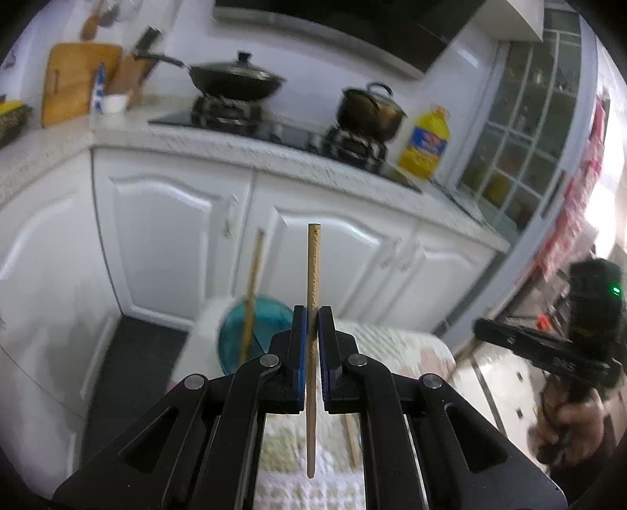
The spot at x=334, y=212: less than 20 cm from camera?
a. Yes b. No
b
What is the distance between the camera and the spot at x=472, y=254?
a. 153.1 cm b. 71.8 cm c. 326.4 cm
b
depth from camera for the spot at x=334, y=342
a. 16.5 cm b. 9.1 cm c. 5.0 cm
b
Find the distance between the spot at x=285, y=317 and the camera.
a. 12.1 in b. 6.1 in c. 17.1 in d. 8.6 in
a
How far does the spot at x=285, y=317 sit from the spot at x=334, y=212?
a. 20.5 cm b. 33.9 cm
b
